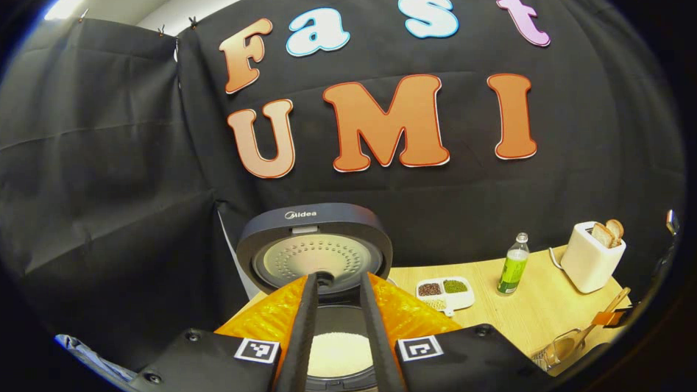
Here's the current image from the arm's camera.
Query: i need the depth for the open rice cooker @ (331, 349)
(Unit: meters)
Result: 0.406 m.
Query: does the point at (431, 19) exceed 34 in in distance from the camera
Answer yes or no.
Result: No.
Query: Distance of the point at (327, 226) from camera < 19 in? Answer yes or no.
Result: Yes.
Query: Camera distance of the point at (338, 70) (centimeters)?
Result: 65.3 cm.
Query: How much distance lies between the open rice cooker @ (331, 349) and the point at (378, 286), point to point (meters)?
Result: 0.421 m.
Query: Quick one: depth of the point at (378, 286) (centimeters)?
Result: 13.4 cm.
